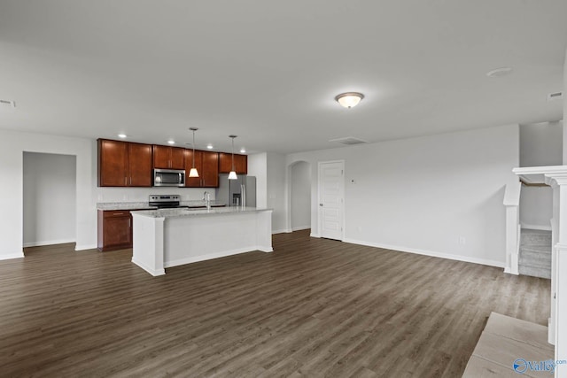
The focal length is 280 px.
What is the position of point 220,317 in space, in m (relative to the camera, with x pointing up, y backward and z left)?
(-1.33, -2.94, 0.66)

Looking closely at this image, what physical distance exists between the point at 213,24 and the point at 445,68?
2.05 m

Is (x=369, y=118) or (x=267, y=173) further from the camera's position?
(x=267, y=173)

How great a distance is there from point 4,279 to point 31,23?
160 inches

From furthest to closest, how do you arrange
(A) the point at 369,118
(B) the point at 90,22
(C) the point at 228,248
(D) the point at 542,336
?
(C) the point at 228,248, (A) the point at 369,118, (D) the point at 542,336, (B) the point at 90,22

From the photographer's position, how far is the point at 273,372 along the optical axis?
206 cm

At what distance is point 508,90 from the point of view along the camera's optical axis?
10.2ft

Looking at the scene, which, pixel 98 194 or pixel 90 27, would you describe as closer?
pixel 90 27

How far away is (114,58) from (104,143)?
4477mm

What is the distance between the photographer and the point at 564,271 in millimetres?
1348

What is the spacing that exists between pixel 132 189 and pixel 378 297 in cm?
603

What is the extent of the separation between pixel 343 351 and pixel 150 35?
2844mm

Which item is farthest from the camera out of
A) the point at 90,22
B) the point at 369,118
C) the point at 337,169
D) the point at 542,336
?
the point at 337,169

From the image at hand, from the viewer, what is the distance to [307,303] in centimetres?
329

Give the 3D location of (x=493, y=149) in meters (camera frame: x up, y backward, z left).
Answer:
(0.69, -4.88, -3.62)

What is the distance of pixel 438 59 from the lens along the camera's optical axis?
241 centimetres

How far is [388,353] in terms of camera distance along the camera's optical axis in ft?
7.57

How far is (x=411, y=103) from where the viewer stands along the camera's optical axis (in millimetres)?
3580

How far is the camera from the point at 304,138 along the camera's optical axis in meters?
6.01

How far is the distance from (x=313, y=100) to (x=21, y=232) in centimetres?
610

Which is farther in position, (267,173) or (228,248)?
(267,173)

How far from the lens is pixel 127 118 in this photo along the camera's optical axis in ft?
14.2

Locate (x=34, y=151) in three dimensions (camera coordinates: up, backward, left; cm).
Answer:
(73, -559, 491)
